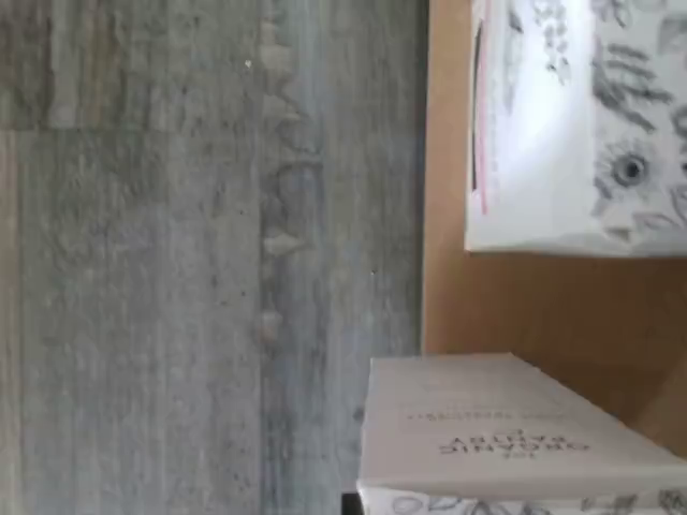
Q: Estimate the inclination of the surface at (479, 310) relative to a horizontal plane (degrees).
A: 3
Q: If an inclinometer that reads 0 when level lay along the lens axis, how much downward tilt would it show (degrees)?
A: 89
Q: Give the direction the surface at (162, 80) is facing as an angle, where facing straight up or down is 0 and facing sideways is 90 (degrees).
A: 0
